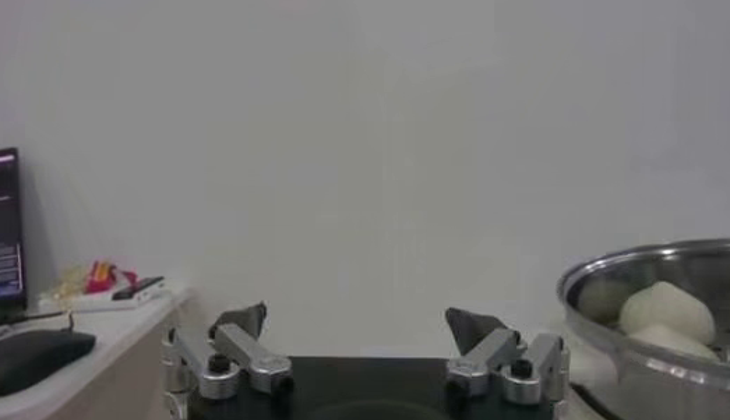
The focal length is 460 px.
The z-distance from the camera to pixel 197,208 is 0.700 meters.
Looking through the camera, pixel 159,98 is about 0.678 meters away.
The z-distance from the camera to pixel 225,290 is 0.717 meters.
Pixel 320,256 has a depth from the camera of 0.701 meters.
